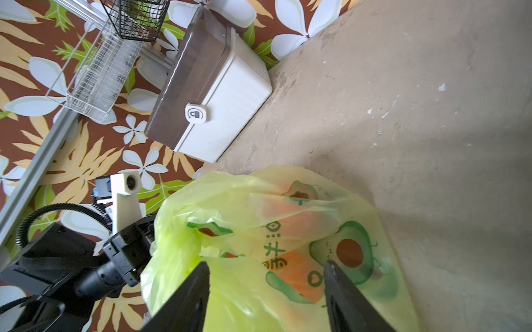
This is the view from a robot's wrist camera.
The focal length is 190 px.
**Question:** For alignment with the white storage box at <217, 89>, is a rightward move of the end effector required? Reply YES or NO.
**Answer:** NO

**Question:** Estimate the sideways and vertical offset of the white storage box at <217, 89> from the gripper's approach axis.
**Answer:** left by 4.6 inches, up by 1.7 inches

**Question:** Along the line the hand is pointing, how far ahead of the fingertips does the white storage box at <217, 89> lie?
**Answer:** 15.9 inches

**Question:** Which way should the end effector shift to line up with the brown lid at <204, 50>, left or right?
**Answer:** left

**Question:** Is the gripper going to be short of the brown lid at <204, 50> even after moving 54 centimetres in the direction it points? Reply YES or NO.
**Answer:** NO

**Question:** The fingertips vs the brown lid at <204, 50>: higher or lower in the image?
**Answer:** lower

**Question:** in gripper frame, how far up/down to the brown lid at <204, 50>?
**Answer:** up by 4.5 inches

